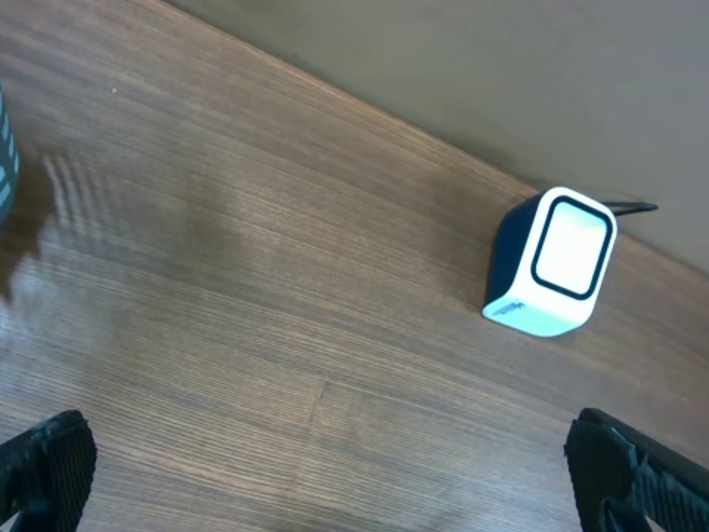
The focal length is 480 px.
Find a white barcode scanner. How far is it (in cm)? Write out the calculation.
Location: (557, 234)
Edge pixels: (526, 331), (571, 190)
Apparent size = √((571 - 526)² + (331 - 190)²) = 148 px
Physical size ≈ 13.8 cm
Distance = focal length × physical size / apparent size = 480 × 13.8 / 148 = 44.8 cm
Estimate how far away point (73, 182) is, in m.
0.383
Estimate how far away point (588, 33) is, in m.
0.367
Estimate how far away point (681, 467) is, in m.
0.069
